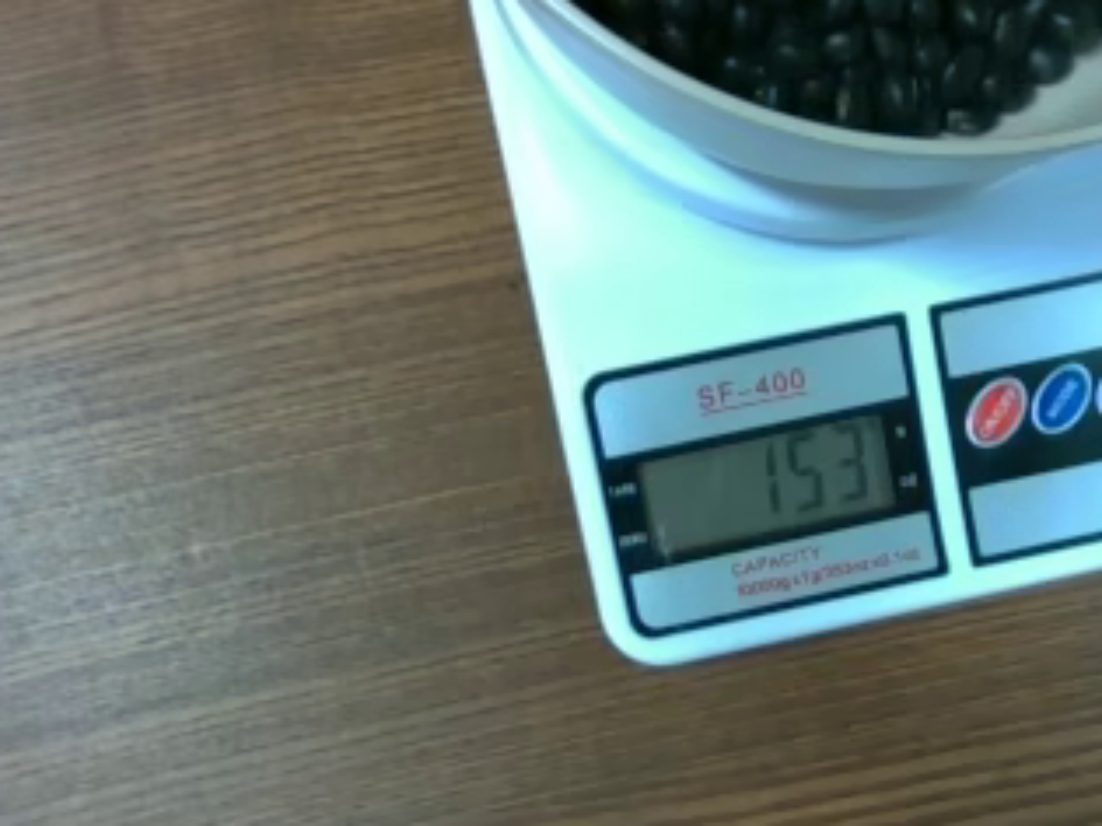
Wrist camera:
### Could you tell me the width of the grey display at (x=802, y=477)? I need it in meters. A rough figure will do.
0.02 meters

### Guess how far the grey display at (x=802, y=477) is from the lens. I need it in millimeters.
236 millimeters

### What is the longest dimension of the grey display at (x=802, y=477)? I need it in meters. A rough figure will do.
0.05 meters

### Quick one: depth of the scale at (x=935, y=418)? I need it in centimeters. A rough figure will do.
24 centimeters

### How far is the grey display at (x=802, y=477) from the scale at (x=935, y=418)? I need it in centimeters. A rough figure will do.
3 centimeters

